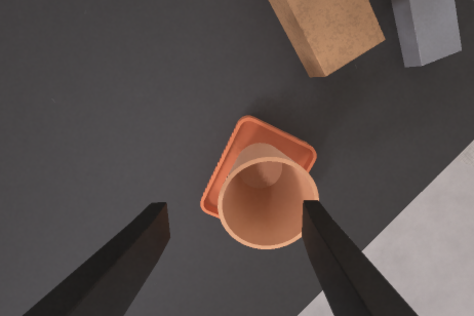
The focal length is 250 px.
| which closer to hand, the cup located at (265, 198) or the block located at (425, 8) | The cup |
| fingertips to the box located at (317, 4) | 155 mm |
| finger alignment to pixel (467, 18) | 207 mm right and 129 mm up |
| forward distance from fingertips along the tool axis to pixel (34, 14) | 109 mm |
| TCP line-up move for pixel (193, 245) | 56 mm left and 102 mm down |
